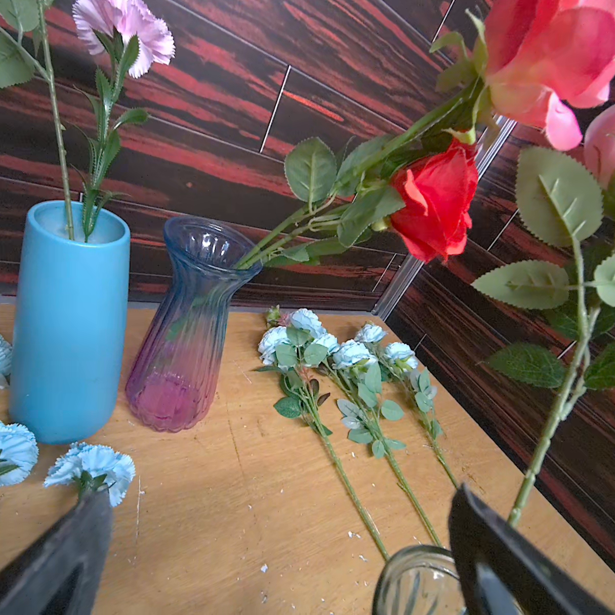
From the wrist camera's view, which side of the red rose at <435, 184> faces toward the gripper: left or right? Answer: left
Suppose you stand behind the camera facing the same way. Which shoulder, left or right, is the red rose at <435, 184> farther from? Answer: left
